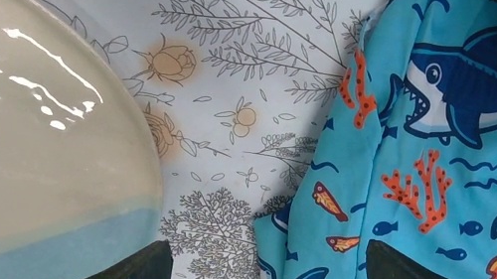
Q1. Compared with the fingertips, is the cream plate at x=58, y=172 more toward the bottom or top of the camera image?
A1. Top

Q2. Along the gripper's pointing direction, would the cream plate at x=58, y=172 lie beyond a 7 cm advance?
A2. No

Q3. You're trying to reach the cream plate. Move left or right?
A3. Left

